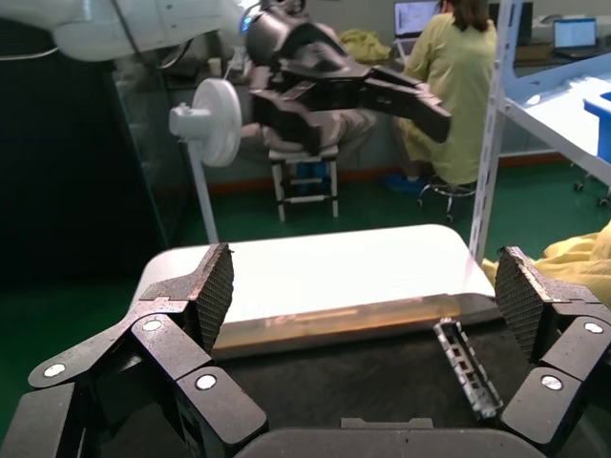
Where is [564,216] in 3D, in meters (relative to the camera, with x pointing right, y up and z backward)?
(1.525, 0.077, -2.313)

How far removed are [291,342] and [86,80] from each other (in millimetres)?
1467

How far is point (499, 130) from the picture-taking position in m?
0.63

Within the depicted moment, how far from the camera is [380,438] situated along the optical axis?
2.56 inches

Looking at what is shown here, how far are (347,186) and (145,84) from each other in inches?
53.53

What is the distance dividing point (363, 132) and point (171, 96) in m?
1.11

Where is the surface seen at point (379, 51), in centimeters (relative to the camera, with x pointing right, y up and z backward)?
(47.4, 113.2, -262.0)

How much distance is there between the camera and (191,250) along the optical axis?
2.691 ft

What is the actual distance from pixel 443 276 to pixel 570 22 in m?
2.64

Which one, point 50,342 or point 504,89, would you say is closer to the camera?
point 504,89

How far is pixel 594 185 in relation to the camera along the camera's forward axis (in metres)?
2.60

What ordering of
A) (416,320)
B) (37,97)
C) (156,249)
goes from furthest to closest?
(156,249) > (37,97) > (416,320)

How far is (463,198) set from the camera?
99.86 inches

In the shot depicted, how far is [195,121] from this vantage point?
1667 millimetres

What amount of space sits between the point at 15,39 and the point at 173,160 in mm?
1019

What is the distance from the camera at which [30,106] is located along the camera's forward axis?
5.387 ft

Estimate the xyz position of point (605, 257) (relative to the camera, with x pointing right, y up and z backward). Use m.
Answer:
(0.502, -0.047, -0.650)

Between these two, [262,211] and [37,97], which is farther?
[262,211]

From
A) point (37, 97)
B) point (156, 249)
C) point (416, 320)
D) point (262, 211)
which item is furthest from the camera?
point (262, 211)

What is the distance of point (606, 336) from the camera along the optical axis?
9.1cm

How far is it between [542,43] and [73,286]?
3083 millimetres

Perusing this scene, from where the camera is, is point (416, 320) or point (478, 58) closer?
point (416, 320)

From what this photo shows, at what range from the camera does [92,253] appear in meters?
2.03
